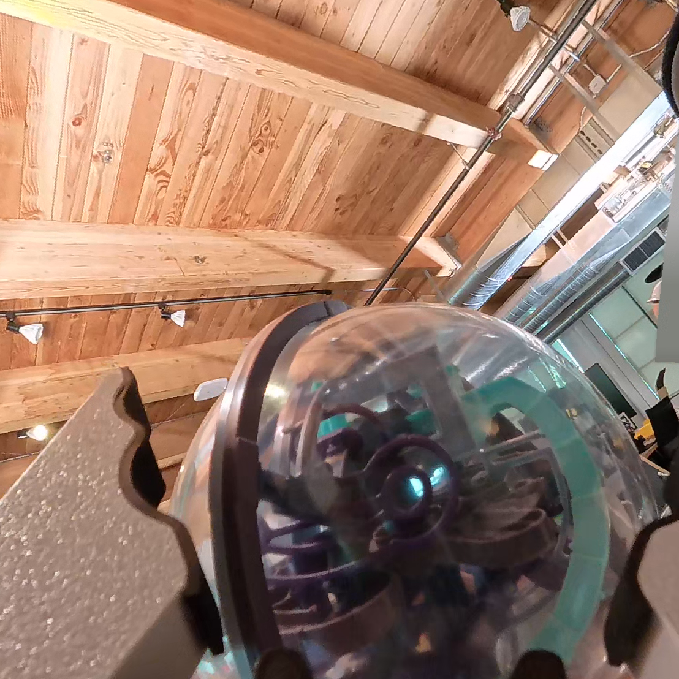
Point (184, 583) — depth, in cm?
6.9 centimeters
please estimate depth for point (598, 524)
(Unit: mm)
119 millimeters
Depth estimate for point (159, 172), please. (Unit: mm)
2904 millimeters
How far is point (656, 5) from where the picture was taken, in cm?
345.3 centimeters
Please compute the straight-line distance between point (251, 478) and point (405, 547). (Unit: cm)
4.0 centimeters
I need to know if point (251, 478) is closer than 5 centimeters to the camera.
No
